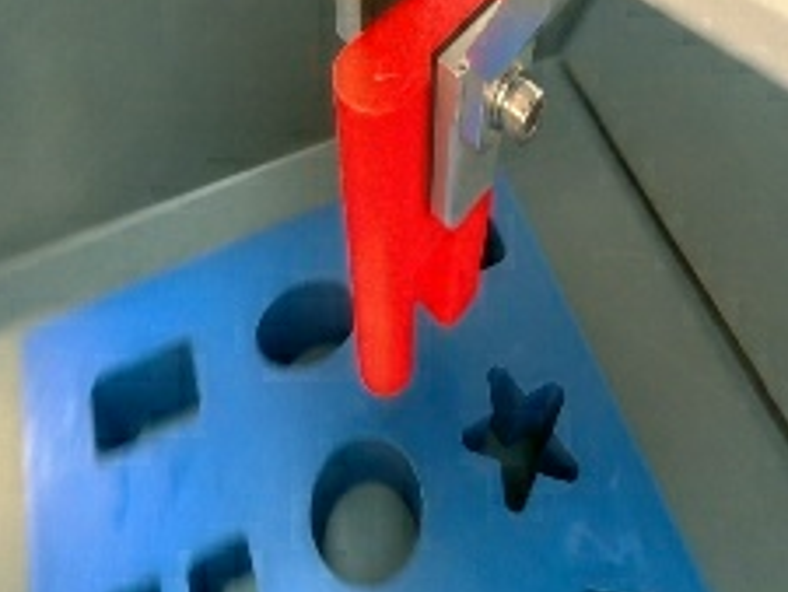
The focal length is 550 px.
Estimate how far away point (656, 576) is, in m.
0.198
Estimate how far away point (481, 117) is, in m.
0.114
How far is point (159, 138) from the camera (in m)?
0.308
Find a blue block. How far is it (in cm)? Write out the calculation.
Pixel: (173, 464)
Edges: (26, 451), (635, 451)
Apparent span = 635 - 26 = 609 px
Real span ≈ 24.2 cm
Distance from the camera = focal length × real span / apparent span = 550 × 24.2 / 609 = 21.9 cm
